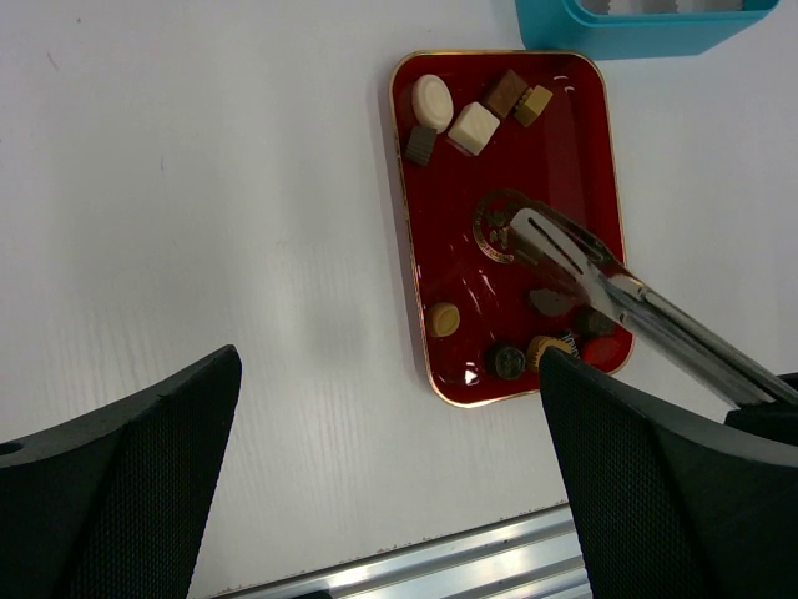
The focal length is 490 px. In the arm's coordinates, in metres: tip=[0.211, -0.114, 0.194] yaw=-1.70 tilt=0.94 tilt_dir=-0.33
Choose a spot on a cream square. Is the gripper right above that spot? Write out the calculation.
Cream square: pixel (475, 125)
Going straight down, the gripper lands at: (320, 341)
Offset right in the image ≈ 0.102 m
Offset up in the image ≈ 0.146 m
Image right, in the arm's axes = (cos(yaw), sin(yaw)) = (cos(-1.70), sin(-1.70)) = (-0.129, -0.992)
Image up, in the arm's axes = (-sin(yaw), cos(yaw)) = (0.992, -0.129)
Move = offset right × image right + offset up × image up = 0.102 × (-0.129, -0.992) + 0.146 × (0.992, -0.129) = (0.132, -0.120) m
Goal = tip + move = (0.211, -0.114) + (0.132, -0.120) = (0.343, -0.234) m
Length of the move = √(0.132² + (-0.120)²) = 0.178 m
Lined up (within 0.02 m)? 0.178 ≥ 0.02, so no
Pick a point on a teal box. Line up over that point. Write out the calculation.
Teal box: pixel (552, 24)
Going straight down, the gripper lands at: (320, 341)
Offset right in the image ≈ 0.154 m
Offset up in the image ≈ 0.216 m
Image right, in the arm's axes = (cos(yaw), sin(yaw)) = (cos(-1.70), sin(-1.70)) = (-0.129, -0.992)
Image up, in the arm's axes = (-sin(yaw), cos(yaw)) = (0.992, -0.129)
Move = offset right × image right + offset up × image up = 0.154 × (-0.129, -0.992) + 0.216 × (0.992, -0.129) = (0.194, -0.181) m
Goal = tip + move = (0.211, -0.114) + (0.194, -0.181) = (0.405, -0.295) m
Length of the move = √(0.194² + (-0.181)²) = 0.265 m
Lined up already (within 0.02 m)? 0.265 ≥ 0.02, so no
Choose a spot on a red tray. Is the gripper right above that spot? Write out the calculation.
Red tray: pixel (555, 161)
Going straight down, the gripper lands at: (320, 341)
Offset right in the image ≈ 0.175 m
Offset up in the image ≈ 0.133 m
Image right, in the arm's axes = (cos(yaw), sin(yaw)) = (cos(-1.70), sin(-1.70)) = (-0.129, -0.992)
Image up, in the arm's axes = (-sin(yaw), cos(yaw)) = (0.992, -0.129)
Move = offset right × image right + offset up × image up = 0.175 × (-0.129, -0.992) + 0.133 × (0.992, -0.129) = (0.109, -0.191) m
Goal = tip + move = (0.211, -0.114) + (0.109, -0.191) = (0.320, -0.305) m
Length of the move = √(0.109² + (-0.191)²) = 0.220 m
Lined up (within 0.02 m)? 0.220 ≥ 0.02, so no
